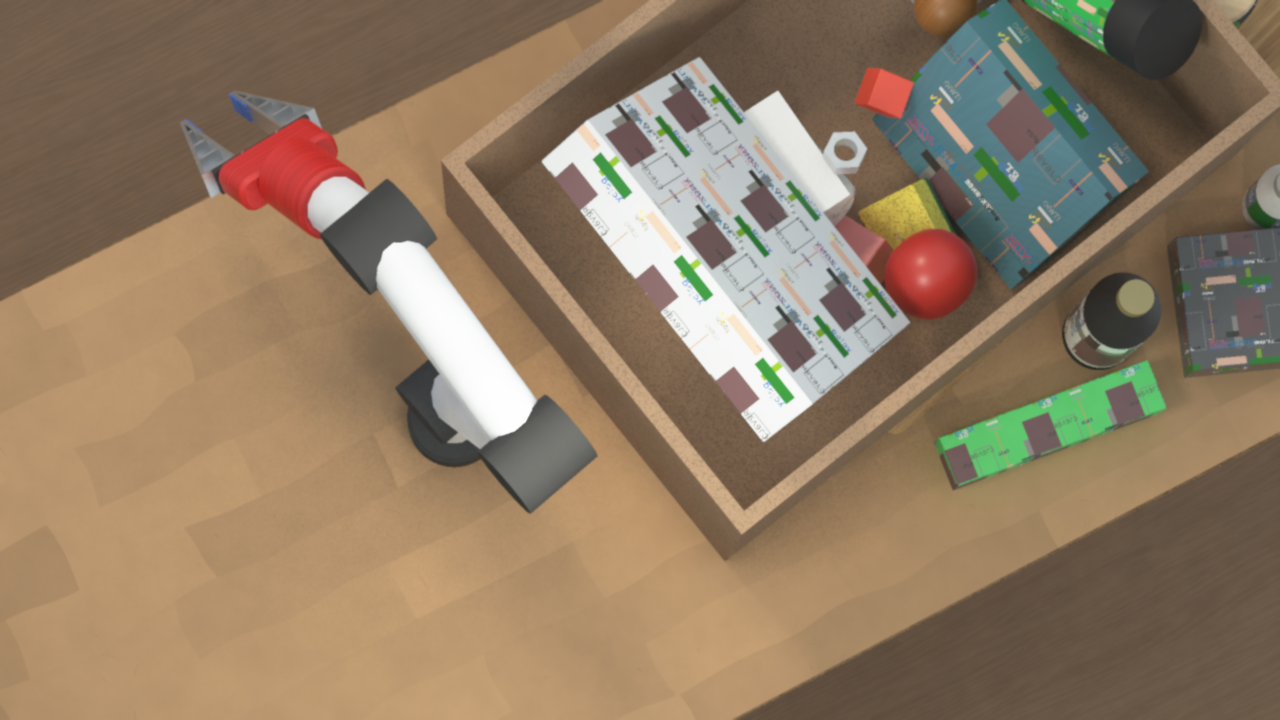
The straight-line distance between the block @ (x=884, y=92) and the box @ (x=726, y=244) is 0.30 metres.
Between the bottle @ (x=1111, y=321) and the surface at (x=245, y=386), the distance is 0.77 metres.
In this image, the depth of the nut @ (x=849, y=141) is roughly 2.83 metres.
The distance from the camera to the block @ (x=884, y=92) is 2.91 metres.
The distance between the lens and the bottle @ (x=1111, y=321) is 2.83 metres.
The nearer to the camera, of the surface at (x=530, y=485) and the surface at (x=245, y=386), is the surface at (x=530, y=485).
